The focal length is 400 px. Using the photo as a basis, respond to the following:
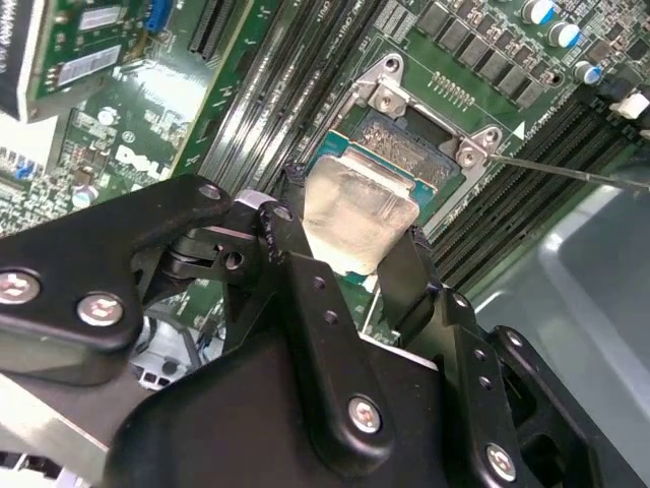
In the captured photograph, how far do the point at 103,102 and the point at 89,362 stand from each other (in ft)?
0.501

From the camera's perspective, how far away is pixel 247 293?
11.0cm

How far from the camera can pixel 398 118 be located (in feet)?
0.565

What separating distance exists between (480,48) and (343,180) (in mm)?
78

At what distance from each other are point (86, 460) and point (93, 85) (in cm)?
12.9

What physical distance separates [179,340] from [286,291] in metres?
0.223

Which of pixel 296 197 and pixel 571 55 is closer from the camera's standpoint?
pixel 296 197

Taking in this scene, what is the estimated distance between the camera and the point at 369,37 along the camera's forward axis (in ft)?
0.515

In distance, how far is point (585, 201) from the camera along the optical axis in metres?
0.198

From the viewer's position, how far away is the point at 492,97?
170mm

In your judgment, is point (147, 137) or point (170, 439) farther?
point (147, 137)

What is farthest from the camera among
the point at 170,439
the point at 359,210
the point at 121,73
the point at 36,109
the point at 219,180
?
the point at 219,180

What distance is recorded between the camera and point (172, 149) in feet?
0.606

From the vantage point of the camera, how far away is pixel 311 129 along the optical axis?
0.177 meters

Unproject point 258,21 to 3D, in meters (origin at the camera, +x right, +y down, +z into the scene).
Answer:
(-0.022, -0.076, 0.137)

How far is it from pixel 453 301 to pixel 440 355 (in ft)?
0.082

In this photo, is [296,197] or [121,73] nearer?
[296,197]

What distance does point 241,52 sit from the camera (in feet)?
0.463

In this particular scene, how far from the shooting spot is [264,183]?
0.631 ft

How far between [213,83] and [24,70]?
0.054m

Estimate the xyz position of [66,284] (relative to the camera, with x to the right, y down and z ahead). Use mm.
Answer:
(-39, 6, 61)

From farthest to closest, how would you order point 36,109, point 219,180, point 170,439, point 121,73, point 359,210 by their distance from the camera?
1. point 219,180
2. point 121,73
3. point 359,210
4. point 36,109
5. point 170,439

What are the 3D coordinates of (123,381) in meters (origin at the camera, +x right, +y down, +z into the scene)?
(-0.031, 0.022, 0.062)
